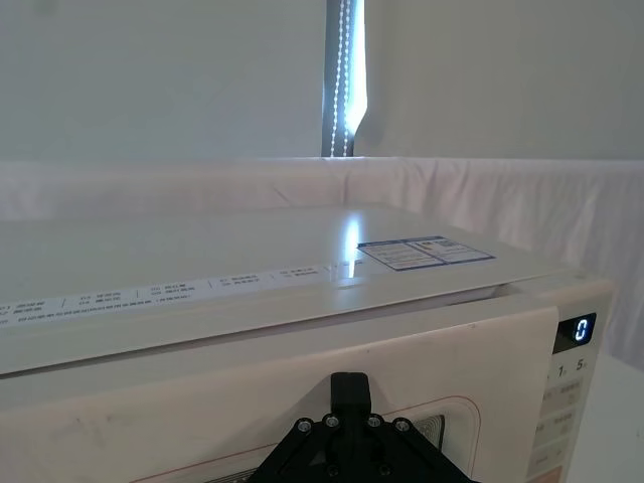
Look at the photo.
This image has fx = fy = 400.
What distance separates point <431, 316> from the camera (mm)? 205 mm
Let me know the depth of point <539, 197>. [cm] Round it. 69 cm
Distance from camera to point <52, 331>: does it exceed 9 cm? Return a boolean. true
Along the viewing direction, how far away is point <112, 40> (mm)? 587 mm
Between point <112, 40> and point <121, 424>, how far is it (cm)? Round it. 62 cm
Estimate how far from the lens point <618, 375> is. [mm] 580 mm
